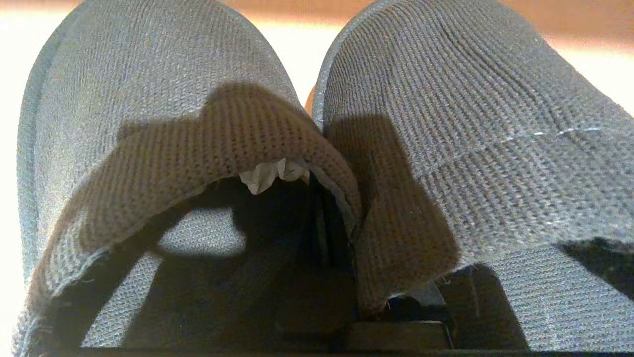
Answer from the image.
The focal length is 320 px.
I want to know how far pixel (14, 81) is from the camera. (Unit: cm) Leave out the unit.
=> 22.0
